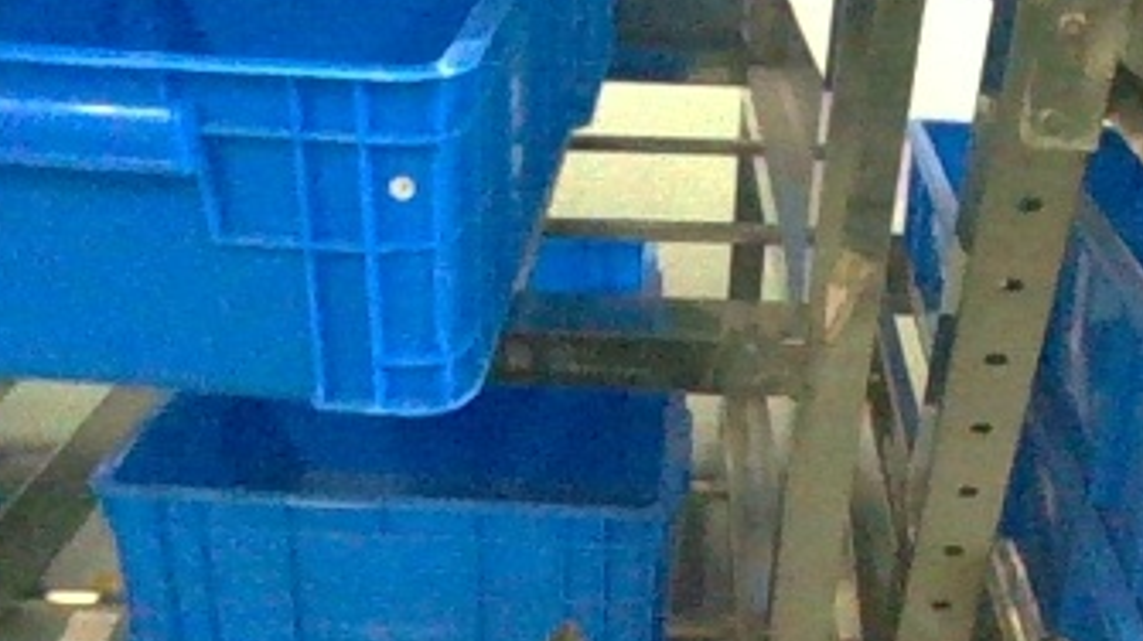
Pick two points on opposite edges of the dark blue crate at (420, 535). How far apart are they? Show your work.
Physical span ~ 40.7 cm
Edge pixels: (113, 529), (669, 541)
Span in the image = sqrt((669 - 113)**2 + (541 - 529)**2) = 556 px
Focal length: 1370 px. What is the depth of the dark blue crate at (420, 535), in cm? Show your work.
Distance from the camera = focal length * physical span / span in the image = 1370 * 40.7 / 556 = 100.3 cm
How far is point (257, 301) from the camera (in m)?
0.590
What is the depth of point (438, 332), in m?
0.597
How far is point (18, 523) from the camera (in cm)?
120.6
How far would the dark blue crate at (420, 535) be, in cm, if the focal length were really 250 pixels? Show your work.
Distance from the camera = focal length * physical span / span in the image = 250 * 40.7 / 556 = 18.3 cm
